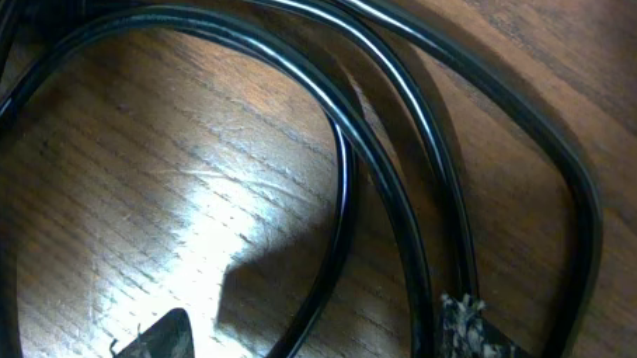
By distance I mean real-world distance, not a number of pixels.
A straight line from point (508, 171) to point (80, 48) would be 97 millimeters long.
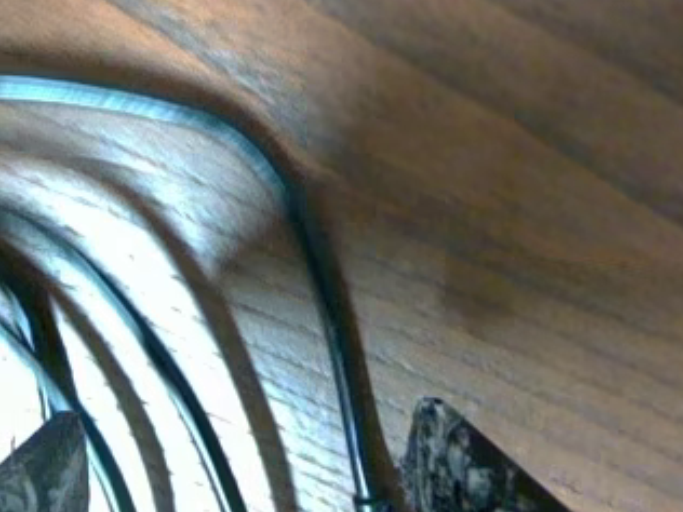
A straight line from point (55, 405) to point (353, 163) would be 71 millimeters long.
